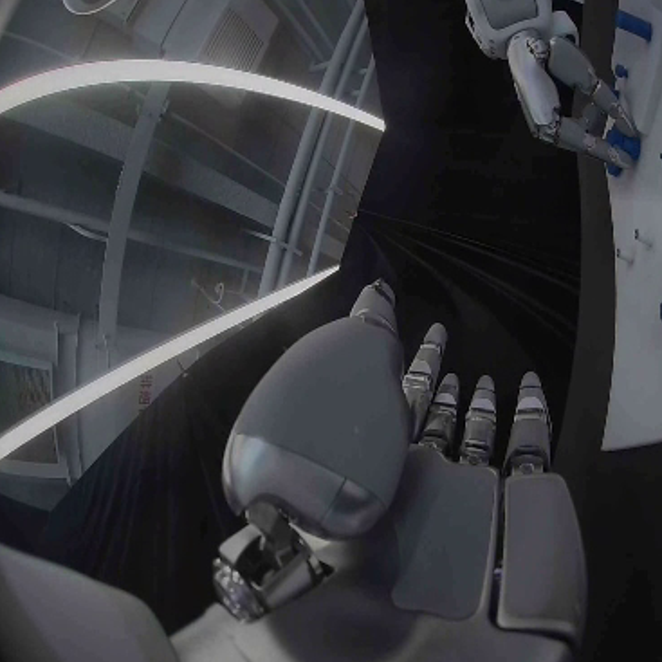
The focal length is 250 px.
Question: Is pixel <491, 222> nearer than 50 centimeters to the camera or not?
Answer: No

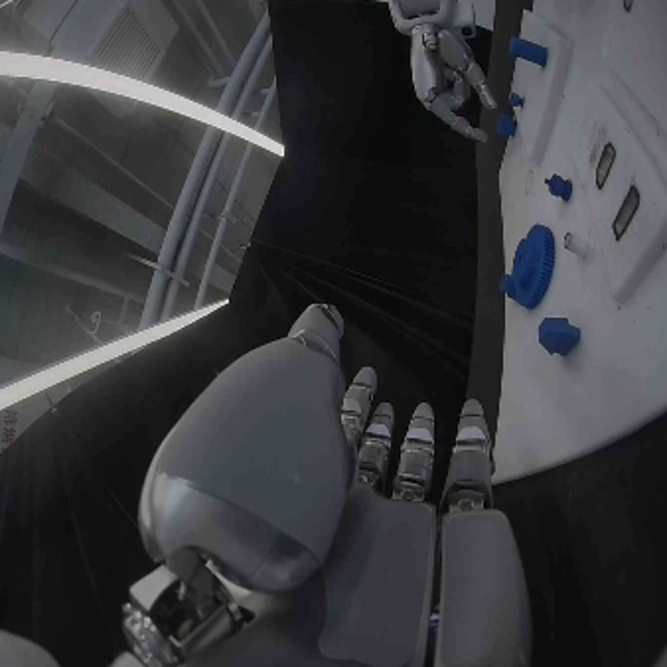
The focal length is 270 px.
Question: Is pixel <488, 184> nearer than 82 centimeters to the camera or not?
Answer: Yes

